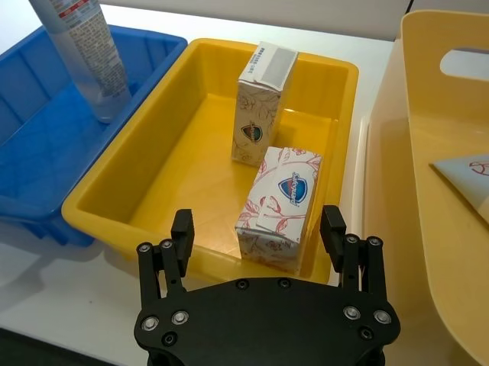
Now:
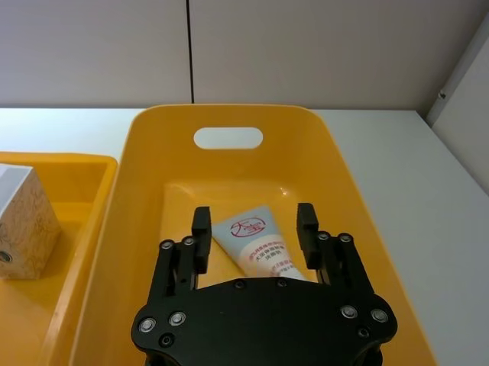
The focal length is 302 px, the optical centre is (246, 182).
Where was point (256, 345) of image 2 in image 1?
on the gripper
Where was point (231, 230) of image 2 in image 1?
[472, 168]
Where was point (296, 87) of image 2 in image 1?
out of view
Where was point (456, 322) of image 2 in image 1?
out of view
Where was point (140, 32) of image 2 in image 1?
out of view
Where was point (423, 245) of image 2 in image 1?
out of view
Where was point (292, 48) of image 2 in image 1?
out of view
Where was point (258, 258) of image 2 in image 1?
out of view
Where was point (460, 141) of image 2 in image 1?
out of view
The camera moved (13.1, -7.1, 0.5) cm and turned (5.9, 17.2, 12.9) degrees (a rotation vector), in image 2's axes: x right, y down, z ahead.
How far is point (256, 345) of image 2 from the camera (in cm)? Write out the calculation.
Same point in image 1: it moves with the camera, so can't triangulate
Estimated depth ≈ 9.7 cm
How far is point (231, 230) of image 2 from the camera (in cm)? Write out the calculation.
Same point in image 1: (472, 168)
Lens distortion: small
Corrected for the turn = (472, 168) rotated by (-5.9, -17.2, -12.9) degrees = (349, 166)
Shift in x = 349 − 231 = 118 px
Pixels from centre = 349 − 246 = 103 px
Depth = (focal length × move right − pixels from centre × move ahead) ÷ shift = (302 × 13.1 − 103 × 0.5) ÷ 118 = (3956.2 − 51.5) ÷ 118 = 3904.7 ÷ 118 = 33.1 cm
